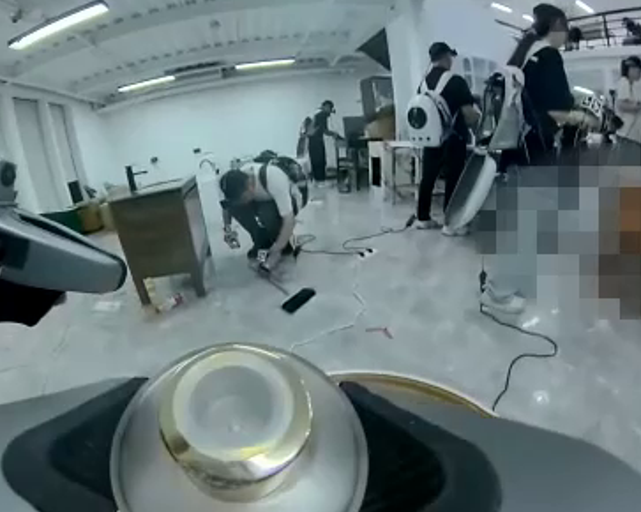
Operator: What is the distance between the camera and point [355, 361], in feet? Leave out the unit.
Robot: 3.9
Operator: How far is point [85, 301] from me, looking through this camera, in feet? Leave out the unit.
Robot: 5.1
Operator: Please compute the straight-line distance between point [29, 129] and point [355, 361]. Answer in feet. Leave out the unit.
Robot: 18.4
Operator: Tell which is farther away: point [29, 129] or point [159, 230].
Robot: point [29, 129]
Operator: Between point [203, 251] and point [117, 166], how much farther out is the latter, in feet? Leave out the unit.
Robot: 9.2
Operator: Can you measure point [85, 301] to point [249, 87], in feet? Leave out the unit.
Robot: 17.6
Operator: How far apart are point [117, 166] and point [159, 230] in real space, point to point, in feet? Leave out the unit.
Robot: 17.4
